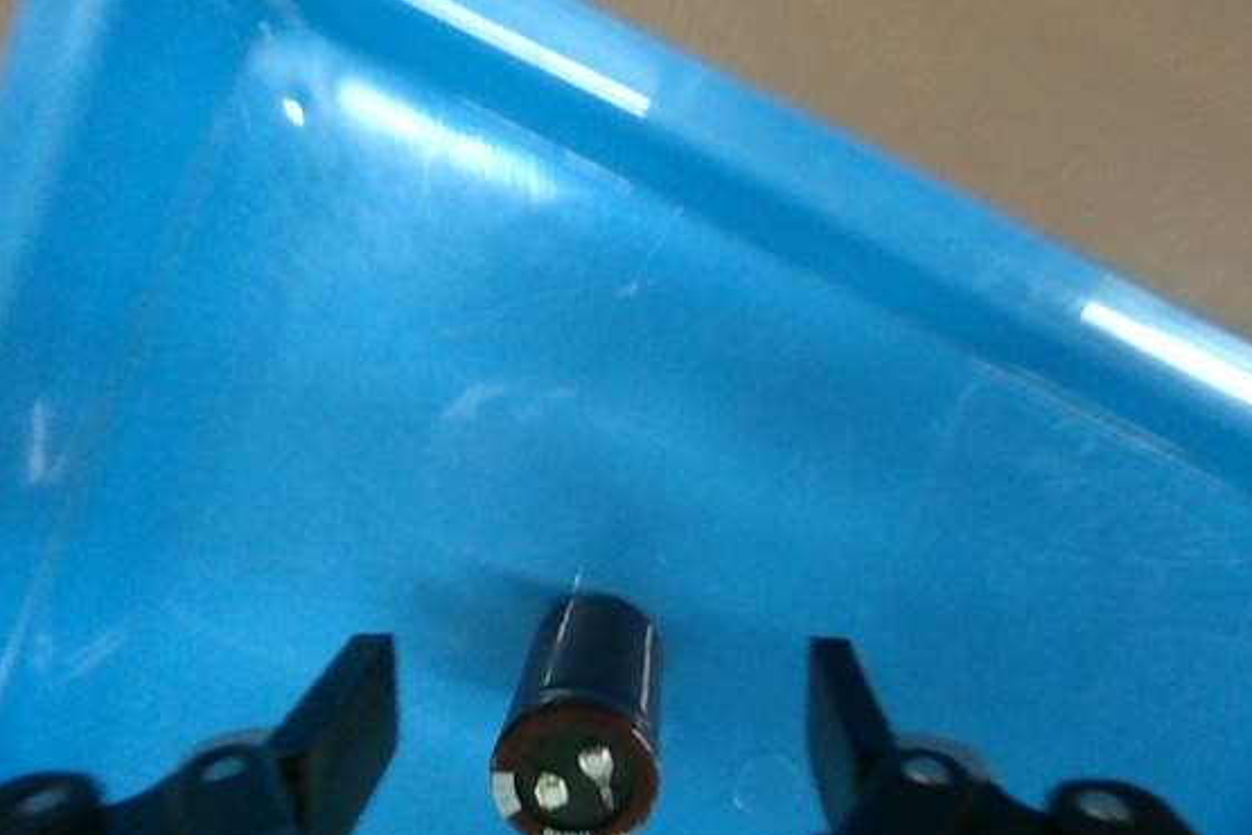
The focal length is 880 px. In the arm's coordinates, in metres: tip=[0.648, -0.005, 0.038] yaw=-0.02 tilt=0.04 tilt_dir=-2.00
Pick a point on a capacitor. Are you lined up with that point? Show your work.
Capacitor: pixel (583, 725)
Spot straight below the gripper: (599, 701)
Gap right in the image ≈ -0.003 m
Gap up in the image ≈ -0.001 m
Image right, in the arm's axes = (cos(yaw), sin(yaw)) = (cos(-0.02), sin(-0.02)) = (1.000, -0.020)
Image up, in the arm's axes = (-sin(yaw), cos(yaw)) = (0.020, 1.000)
Move = gap right × image right + gap up × image up = -0.003 × (1.000, -0.020) + (-0.001) × (0.020, 1.000) = (-0.003, -0.001) m
New position = tip + move = (0.648, -0.005) + (-0.003, -0.001) = (0.645, -0.006) m
Length of the move = √((-0.003)² + (-0.001)²) = 0.003 m
Lined up (within 0.02 m)? 0.003 < 0.02, so yes
